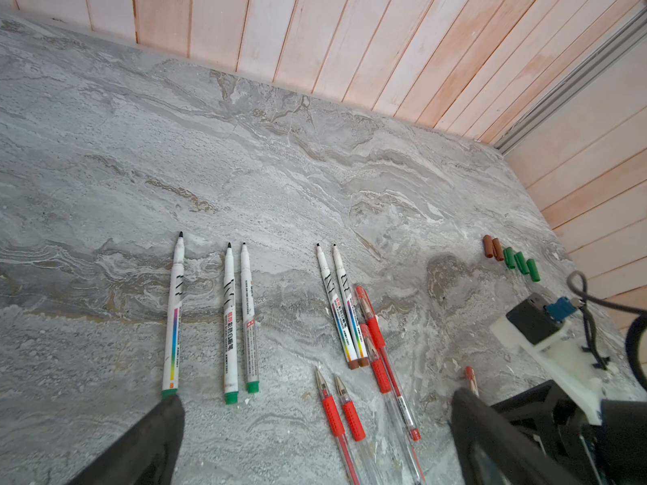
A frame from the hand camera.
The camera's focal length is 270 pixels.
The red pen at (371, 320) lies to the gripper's right.
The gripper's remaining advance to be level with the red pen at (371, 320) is 0.167 m.
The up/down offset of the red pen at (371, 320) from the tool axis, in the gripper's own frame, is 0.111 m down.
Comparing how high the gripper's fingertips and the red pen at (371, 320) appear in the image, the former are lower.
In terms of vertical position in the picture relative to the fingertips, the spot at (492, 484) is further down.
